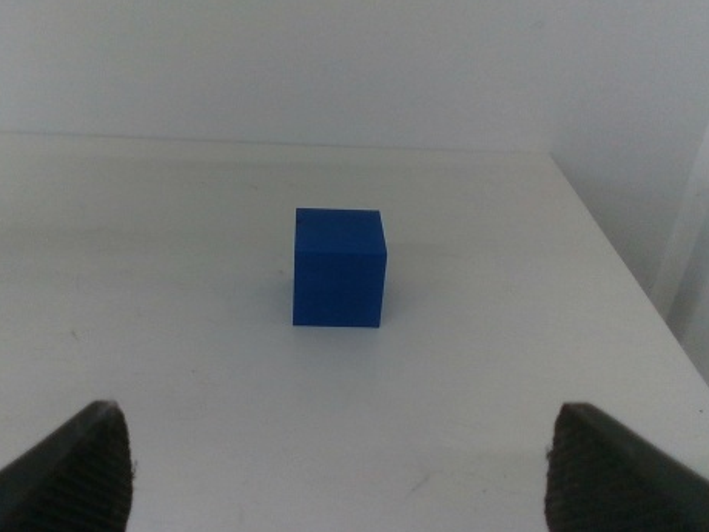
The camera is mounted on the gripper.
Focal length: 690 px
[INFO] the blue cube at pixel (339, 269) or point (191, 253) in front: the blue cube at pixel (339, 269)
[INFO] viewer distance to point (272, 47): 23.6 in
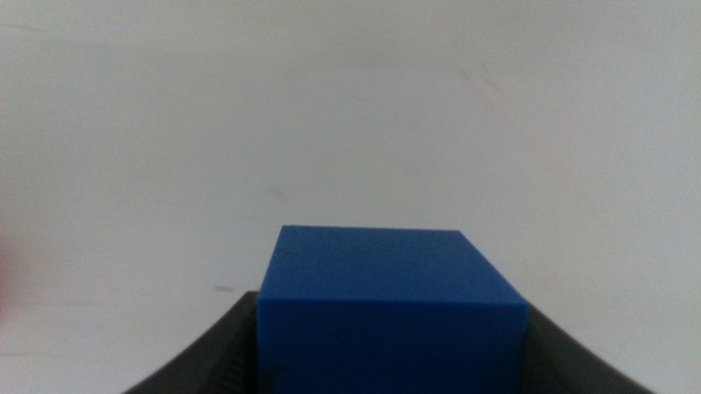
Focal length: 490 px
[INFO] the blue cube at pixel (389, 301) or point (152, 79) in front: the blue cube at pixel (389, 301)
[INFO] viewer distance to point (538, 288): 12.1 in
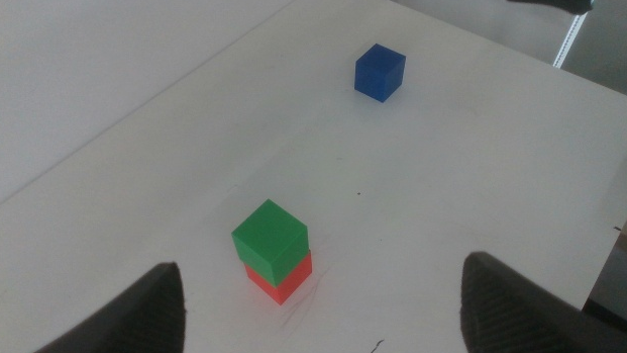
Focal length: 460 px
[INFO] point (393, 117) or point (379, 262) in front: point (379, 262)
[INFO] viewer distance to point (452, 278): 19.4 in
